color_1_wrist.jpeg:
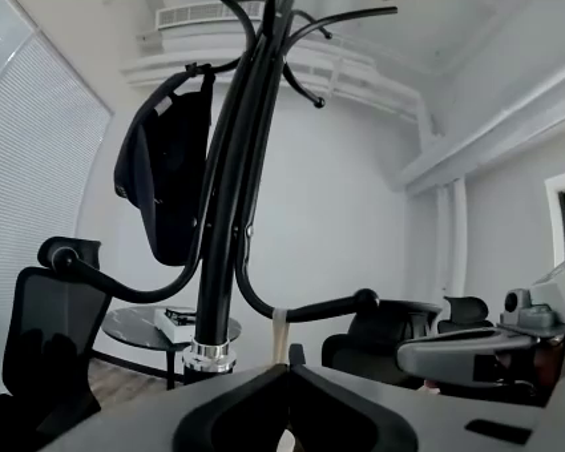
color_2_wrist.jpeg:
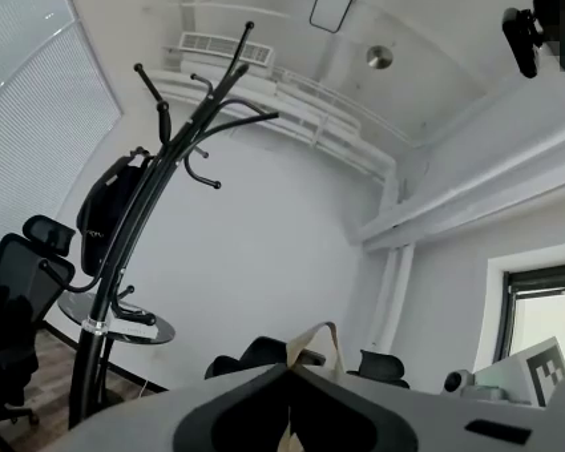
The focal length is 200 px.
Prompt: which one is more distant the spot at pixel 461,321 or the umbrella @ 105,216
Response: The spot at pixel 461,321.

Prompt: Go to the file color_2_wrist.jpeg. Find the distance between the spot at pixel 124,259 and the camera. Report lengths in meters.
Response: 0.316 metres.

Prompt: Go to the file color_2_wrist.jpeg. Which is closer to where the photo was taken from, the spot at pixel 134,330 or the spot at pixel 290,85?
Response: The spot at pixel 134,330.

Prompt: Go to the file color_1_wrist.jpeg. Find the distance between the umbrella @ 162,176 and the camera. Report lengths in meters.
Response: 0.269 metres.

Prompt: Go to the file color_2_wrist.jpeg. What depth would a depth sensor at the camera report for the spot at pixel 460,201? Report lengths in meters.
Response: 1.015 metres.

